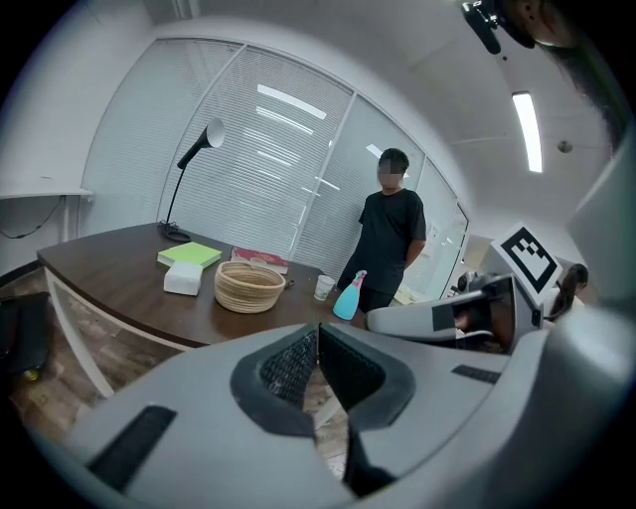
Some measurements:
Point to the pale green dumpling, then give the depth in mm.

I don't see any pale green dumpling in this image.

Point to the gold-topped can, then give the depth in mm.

I can't spot any gold-topped can.

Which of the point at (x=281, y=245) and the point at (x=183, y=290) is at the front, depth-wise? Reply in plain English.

For the point at (x=281, y=245) versus the point at (x=183, y=290), closer to the camera is the point at (x=183, y=290).

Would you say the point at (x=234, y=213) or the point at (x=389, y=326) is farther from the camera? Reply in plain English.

Between the point at (x=234, y=213) and the point at (x=389, y=326), the one lying at greater depth is the point at (x=234, y=213).

